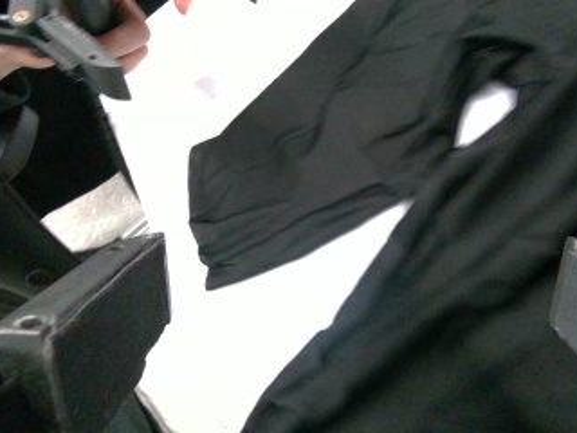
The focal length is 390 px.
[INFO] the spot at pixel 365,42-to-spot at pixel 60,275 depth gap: 8 inches
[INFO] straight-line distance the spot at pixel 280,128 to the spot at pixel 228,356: 5 inches
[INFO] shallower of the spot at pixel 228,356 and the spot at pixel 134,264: The spot at pixel 134,264
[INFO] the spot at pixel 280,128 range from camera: 10 inches
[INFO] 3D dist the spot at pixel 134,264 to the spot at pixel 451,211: 5 inches
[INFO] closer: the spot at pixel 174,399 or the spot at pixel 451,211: The spot at pixel 451,211
